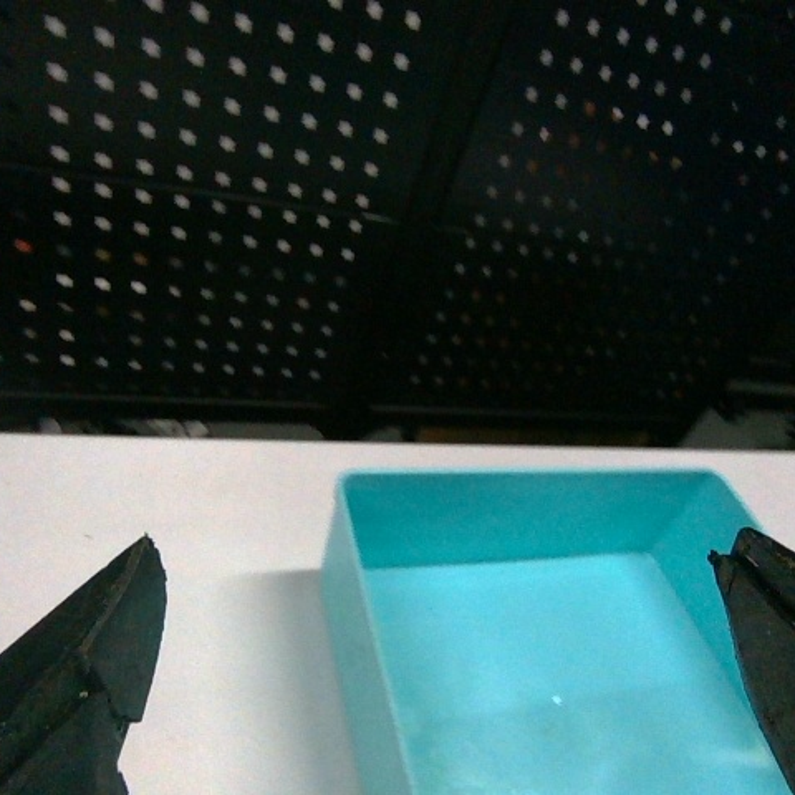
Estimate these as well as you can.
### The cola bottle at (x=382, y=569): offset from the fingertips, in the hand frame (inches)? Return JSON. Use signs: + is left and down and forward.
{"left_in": null, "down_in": null, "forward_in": null}

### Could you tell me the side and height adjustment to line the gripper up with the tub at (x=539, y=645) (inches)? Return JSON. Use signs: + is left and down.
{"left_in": -4.0, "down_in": 12.7}

